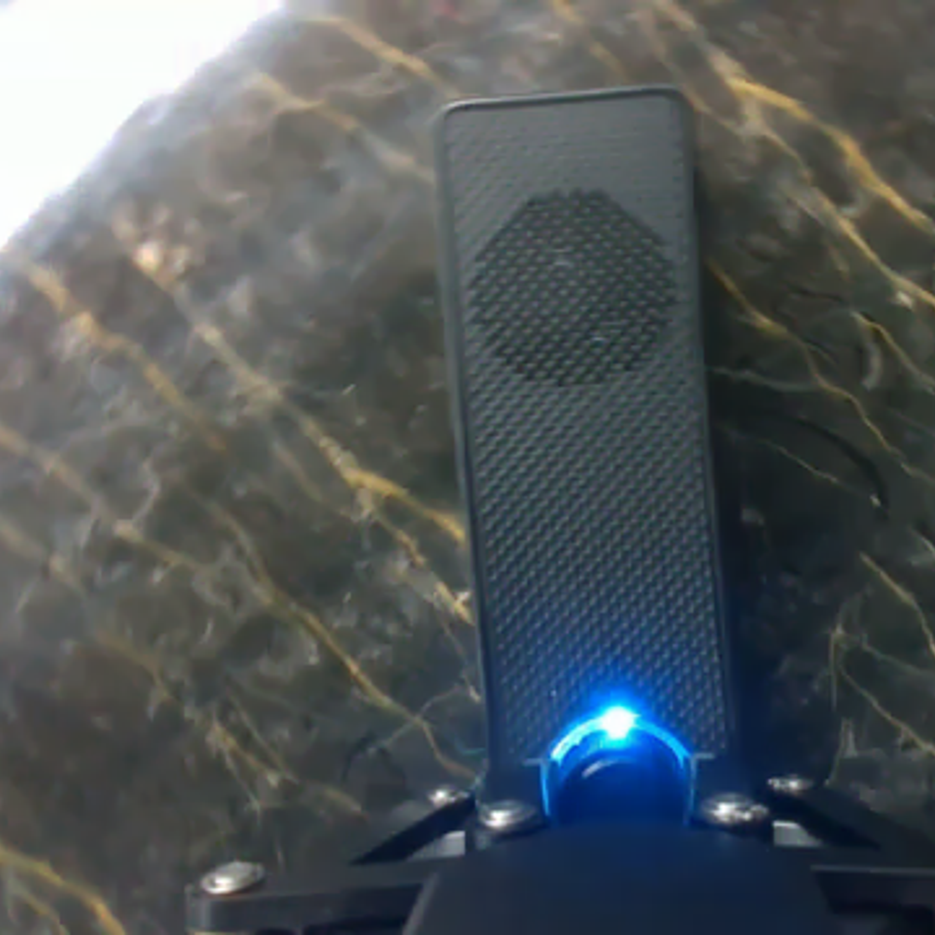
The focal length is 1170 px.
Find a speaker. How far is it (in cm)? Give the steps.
Pixel: (570, 237)
Endpoints: (559, 96), (600, 707)
Size in the image = √((600 - 559)² + (707 - 96)²) = 612 px
True size ≈ 13.5 cm
Depth = focal length × true size / size in the image = 1170 × 13.5 / 612 = 25.8 cm
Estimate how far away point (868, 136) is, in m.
0.307
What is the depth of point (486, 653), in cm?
26.2
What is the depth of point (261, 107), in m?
0.314
